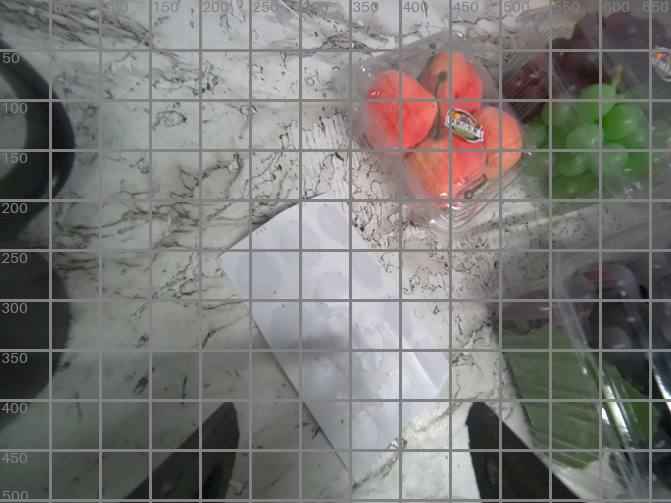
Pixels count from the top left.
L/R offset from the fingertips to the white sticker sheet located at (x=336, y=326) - 0.6 cm left
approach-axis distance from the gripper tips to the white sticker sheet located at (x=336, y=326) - 4.7 cm
